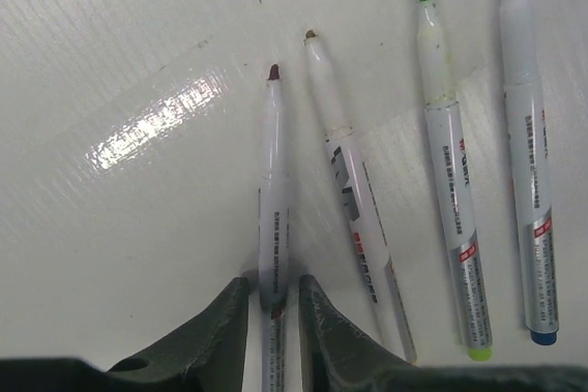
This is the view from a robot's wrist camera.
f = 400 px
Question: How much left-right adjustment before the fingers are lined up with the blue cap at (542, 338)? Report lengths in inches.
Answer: right: 4.0 inches

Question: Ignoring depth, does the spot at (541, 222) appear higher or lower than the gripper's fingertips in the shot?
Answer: higher

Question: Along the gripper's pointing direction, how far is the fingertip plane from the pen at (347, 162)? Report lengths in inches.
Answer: 0.6 inches

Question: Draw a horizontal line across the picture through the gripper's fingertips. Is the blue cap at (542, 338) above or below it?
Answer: below

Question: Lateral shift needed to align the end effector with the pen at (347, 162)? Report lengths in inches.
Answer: right: 0.9 inches

